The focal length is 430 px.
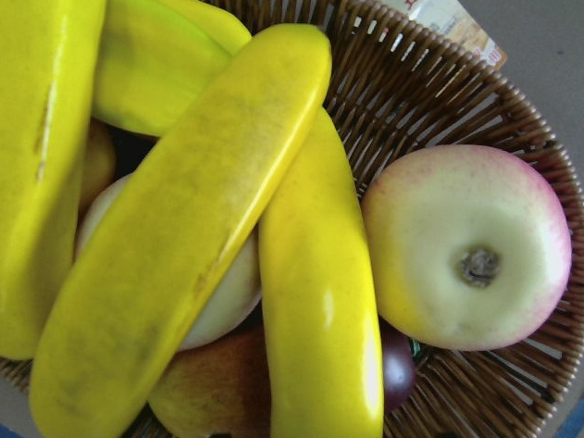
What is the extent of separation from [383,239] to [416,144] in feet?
0.26

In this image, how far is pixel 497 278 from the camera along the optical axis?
14.0 cm

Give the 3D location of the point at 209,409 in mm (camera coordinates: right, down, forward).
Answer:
(-34, 79, 178)

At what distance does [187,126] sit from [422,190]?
0.08 meters

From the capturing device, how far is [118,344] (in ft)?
0.41

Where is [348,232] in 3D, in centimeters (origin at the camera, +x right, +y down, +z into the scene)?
(1.9, 0.5, 14.7)

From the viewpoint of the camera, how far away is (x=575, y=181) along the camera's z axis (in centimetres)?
17.3

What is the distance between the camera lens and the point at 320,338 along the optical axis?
0.13 metres

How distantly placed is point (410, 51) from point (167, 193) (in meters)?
0.12

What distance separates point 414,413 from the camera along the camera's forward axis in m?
0.22

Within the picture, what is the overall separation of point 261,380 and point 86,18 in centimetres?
14.5

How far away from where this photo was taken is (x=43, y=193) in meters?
0.13

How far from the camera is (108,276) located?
0.407ft

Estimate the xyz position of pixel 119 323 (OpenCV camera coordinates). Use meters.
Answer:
(-0.050, 0.030, 0.124)

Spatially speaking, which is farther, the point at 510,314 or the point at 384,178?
the point at 384,178

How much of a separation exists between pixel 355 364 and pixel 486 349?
0.06 m

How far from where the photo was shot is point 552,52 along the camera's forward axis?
210 mm

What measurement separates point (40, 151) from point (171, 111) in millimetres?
52

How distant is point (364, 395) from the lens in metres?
0.13

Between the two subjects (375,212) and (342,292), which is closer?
(342,292)

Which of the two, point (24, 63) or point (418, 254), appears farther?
point (418, 254)
